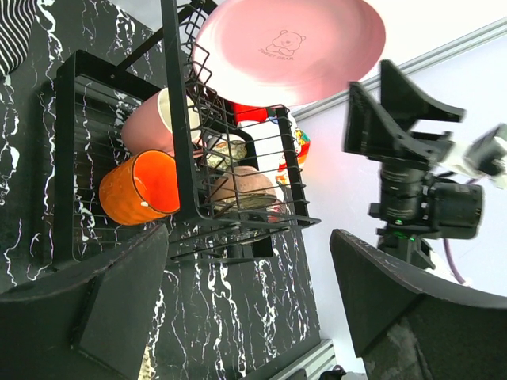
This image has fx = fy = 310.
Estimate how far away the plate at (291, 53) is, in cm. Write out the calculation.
Actual size ≈ 19.3 cm
Edge pixels: (192, 53), (380, 53)
Size in the image = 380 - 192 = 188 px
Depth = focal length * actual size / size in the image = 310 * 19.3 / 188 = 31.8 cm
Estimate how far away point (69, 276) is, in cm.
8.1
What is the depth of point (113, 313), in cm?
8.8
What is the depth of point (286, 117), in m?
0.442
